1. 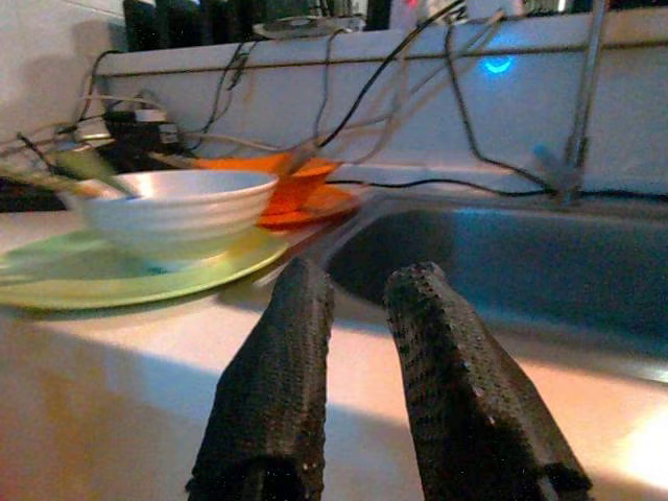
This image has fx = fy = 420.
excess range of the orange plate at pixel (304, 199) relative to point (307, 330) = 16.8 inches.
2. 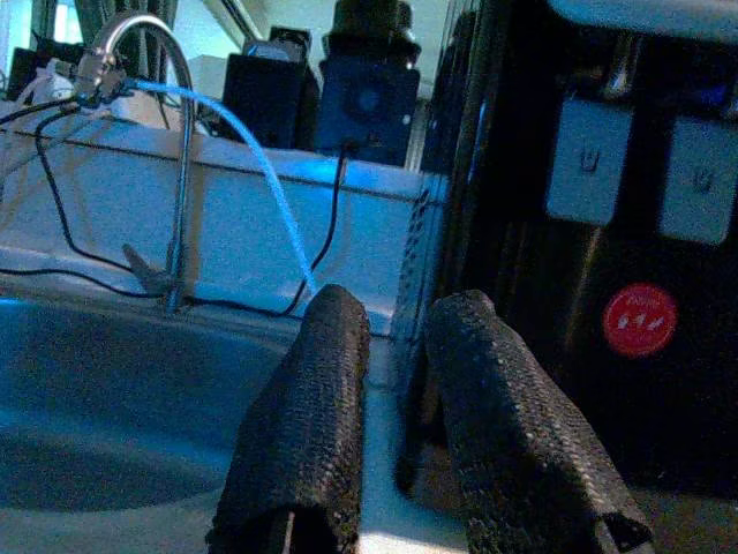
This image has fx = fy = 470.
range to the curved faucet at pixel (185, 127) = 20.8 inches.
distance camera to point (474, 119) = 8.8 inches.
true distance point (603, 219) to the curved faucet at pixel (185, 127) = 18.4 inches.
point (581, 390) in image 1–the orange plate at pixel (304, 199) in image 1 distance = 14.4 inches.
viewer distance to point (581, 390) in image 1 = 7.3 inches.
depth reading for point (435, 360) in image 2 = 3.7 inches.
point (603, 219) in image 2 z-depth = 8.9 inches.
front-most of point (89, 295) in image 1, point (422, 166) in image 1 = Point (89, 295) in image 1.
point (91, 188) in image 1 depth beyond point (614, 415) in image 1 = 3.9 inches.
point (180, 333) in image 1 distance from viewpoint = 9.6 inches.
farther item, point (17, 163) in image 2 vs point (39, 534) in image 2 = Point (17, 163) in image 2.
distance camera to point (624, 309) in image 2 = 9.4 inches.
